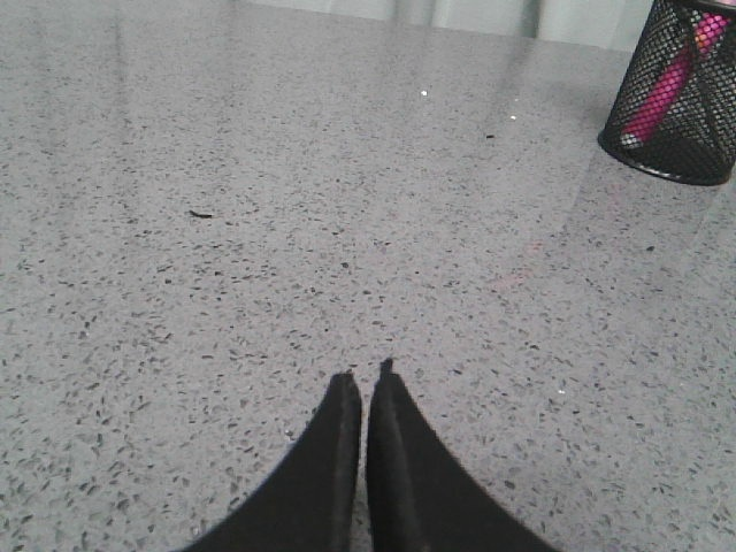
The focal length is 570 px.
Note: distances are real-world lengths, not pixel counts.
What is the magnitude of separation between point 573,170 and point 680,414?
17.6 centimetres

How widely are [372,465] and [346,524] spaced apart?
41 millimetres

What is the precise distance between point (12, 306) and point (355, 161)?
173mm

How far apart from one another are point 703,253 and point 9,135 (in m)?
0.34

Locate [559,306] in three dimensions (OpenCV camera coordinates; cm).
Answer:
(7.5, 2.1, 22.4)

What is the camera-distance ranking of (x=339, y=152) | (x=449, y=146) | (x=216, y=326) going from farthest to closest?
(x=449, y=146)
(x=339, y=152)
(x=216, y=326)

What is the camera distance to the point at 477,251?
24.8cm

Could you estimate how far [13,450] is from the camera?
0.472 ft

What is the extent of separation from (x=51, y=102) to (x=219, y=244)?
15.8cm

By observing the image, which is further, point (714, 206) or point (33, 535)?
point (714, 206)

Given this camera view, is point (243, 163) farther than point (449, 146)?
No

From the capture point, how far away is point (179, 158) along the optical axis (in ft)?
0.91

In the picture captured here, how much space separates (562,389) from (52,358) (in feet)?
0.52

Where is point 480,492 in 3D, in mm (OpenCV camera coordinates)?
(14, 31, 74)

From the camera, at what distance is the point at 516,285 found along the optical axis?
0.757 feet

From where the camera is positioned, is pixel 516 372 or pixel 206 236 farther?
pixel 206 236

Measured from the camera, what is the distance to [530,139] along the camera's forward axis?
1.182 feet

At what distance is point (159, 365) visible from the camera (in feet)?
0.56

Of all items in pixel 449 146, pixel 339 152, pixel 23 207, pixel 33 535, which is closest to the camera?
pixel 33 535

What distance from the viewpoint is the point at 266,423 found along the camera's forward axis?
16.1 centimetres

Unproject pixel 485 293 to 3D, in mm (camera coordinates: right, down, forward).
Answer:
(46, 16, 224)

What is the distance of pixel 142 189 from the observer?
250 millimetres

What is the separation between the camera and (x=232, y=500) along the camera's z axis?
141 millimetres
